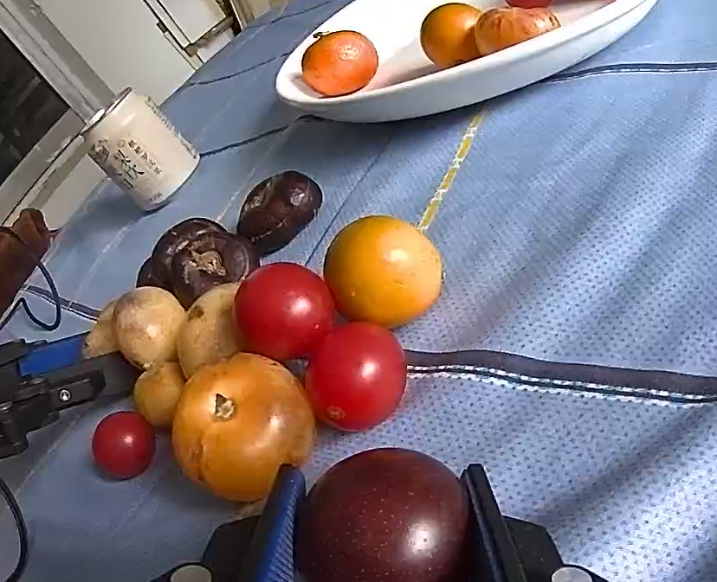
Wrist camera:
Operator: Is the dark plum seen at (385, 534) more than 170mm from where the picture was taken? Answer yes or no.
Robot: no
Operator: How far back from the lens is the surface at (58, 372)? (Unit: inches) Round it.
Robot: About 8in from the camera.
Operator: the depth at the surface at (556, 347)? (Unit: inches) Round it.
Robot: Looks like 6in.
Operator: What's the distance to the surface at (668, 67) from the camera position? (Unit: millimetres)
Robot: The camera is 199mm from the surface at (668, 67).
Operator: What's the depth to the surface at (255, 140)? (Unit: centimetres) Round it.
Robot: Approximately 39cm.
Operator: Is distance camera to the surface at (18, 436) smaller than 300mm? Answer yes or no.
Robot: yes
